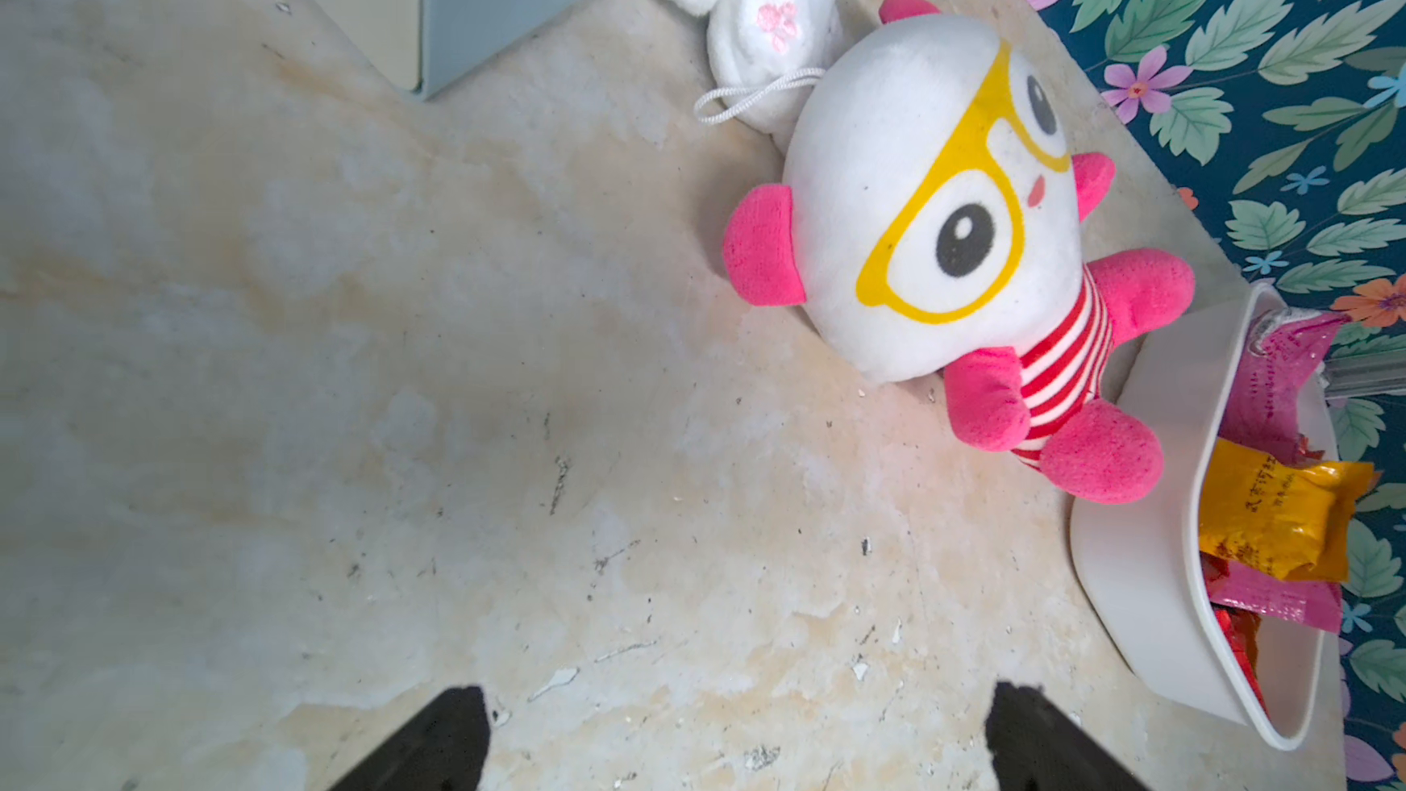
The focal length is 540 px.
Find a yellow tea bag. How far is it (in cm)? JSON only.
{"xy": [1276, 514], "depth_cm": 24.5}
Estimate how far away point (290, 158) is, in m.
0.14
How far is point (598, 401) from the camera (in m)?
0.18
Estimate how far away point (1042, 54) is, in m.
0.37
